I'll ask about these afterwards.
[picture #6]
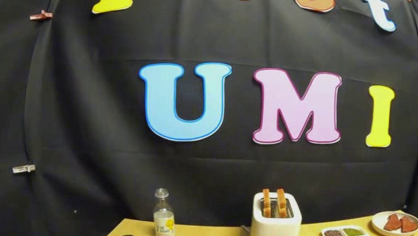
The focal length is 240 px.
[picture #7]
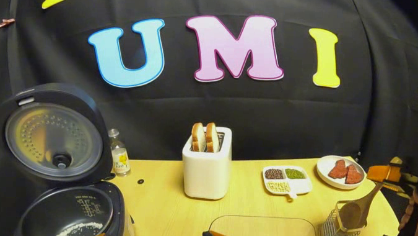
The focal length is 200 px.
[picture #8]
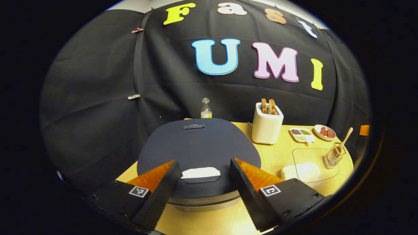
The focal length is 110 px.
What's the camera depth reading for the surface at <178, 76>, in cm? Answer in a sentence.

The surface at <178, 76> lies at roughly 74.1 centimetres from the camera.

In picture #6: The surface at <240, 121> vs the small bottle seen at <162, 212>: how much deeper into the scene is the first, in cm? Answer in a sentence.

Behind the small bottle seen at <162, 212>, at a greater camera distance, sits the surface at <240, 121>, by 19.2 centimetres.

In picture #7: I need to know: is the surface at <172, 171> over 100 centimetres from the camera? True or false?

False

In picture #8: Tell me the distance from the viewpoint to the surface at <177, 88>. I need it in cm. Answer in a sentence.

From the lens, the surface at <177, 88> is about 77.3 centimetres away.

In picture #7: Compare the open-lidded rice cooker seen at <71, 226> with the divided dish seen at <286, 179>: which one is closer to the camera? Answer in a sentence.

Depth-wise, of the open-lidded rice cooker seen at <71, 226> and the divided dish seen at <286, 179>, the nearer is the open-lidded rice cooker.

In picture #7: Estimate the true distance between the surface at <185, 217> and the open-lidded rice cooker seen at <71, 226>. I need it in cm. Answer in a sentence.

The actual distance between the surface at <185, 217> and the open-lidded rice cooker seen at <71, 226> is close to 29.9 centimetres.

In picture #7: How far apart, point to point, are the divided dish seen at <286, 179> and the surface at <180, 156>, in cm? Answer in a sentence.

A straight line from the divided dish seen at <286, 179> to the surface at <180, 156> would be 45.2 centimetres long.

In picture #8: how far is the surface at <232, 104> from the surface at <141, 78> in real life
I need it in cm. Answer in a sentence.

A string stretched from the surface at <141, 78> to the surface at <232, 104> would measure 79.0 centimetres.

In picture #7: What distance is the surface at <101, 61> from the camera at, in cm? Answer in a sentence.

The photo places the surface at <101, 61> at a depth of 73.0 centimetres.

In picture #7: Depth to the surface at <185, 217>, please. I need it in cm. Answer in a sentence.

From the lens, the surface at <185, 217> is about 46.0 centimetres away.

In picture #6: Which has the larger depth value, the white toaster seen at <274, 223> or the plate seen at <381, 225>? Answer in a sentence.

Ranking the white toaster seen at <274, 223> and the plate seen at <381, 225> by depth, the farther comes out as the plate.

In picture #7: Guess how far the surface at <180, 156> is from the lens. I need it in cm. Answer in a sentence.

The surface at <180, 156> has a depth from the camera of 82.9 centimetres.

